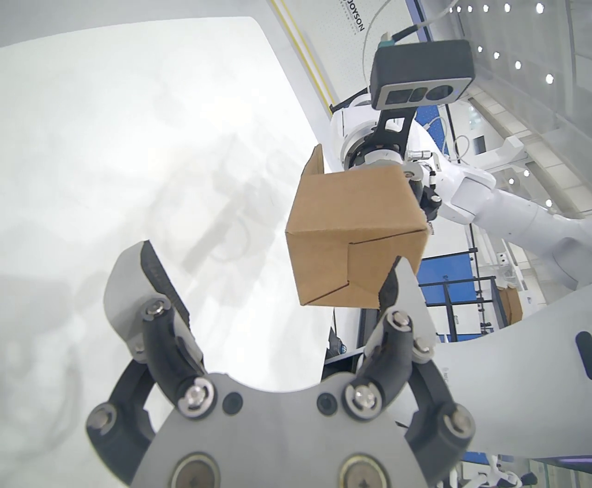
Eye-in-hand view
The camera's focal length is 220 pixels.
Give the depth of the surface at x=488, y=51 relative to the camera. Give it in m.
4.049
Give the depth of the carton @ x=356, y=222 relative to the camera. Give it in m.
0.127
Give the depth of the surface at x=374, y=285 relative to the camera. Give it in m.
0.149
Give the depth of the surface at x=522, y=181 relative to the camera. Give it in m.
4.113
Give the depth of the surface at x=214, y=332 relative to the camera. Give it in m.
0.260
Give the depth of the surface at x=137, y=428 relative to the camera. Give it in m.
0.062
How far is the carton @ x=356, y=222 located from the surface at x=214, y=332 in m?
0.214
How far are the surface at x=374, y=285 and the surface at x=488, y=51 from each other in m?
7.078
